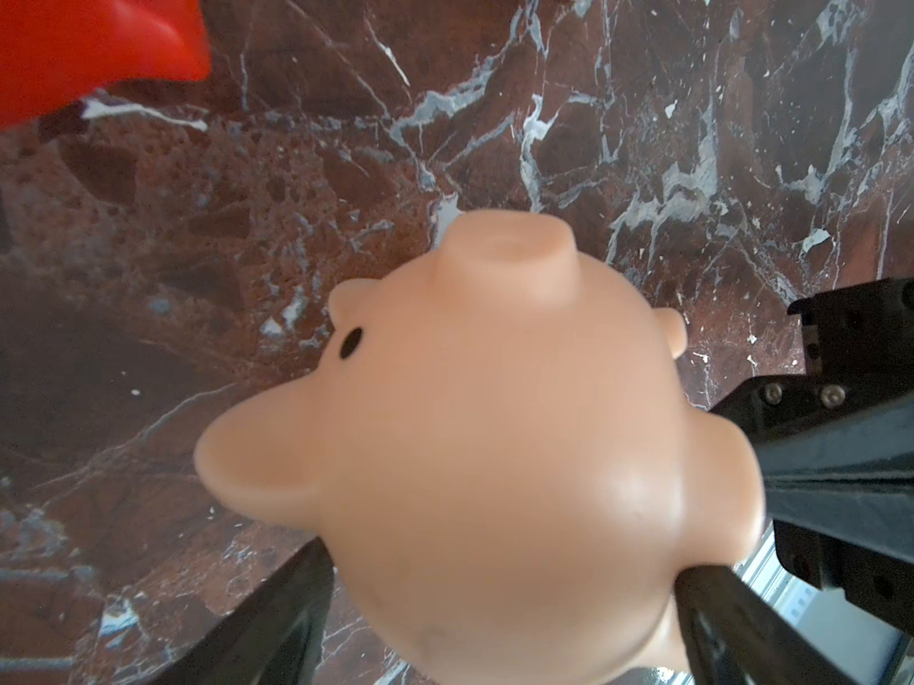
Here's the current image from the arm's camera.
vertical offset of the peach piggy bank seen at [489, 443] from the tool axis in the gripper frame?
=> Around 44 millimeters up, I think.
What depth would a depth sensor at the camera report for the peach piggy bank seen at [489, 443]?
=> It's about 66 millimeters away.
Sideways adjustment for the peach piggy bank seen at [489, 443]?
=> Roughly 2 millimeters to the left for the peach piggy bank seen at [489, 443].
